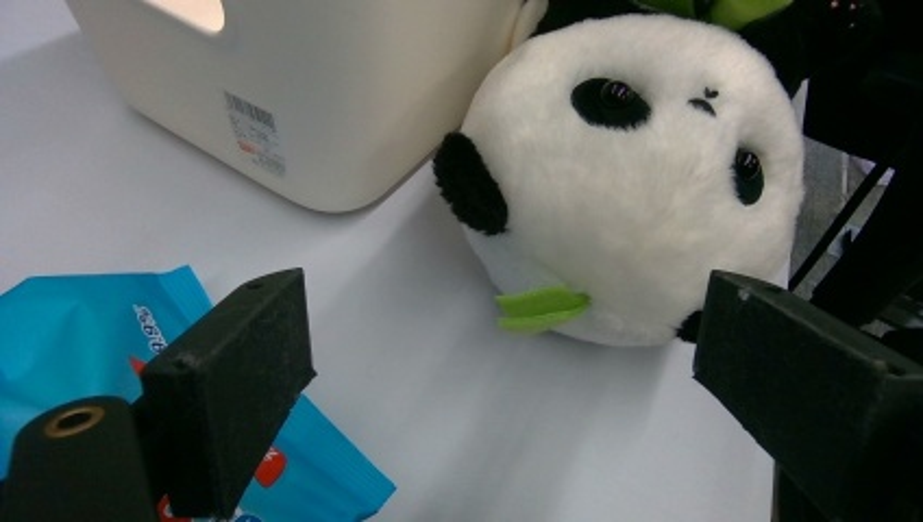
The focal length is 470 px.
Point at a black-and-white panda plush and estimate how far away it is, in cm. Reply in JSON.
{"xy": [636, 185], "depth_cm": 14.4}
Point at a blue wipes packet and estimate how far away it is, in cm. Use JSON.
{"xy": [66, 327], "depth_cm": 12.0}
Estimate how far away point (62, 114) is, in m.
0.247
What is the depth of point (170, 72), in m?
0.196
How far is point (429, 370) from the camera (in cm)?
19.8
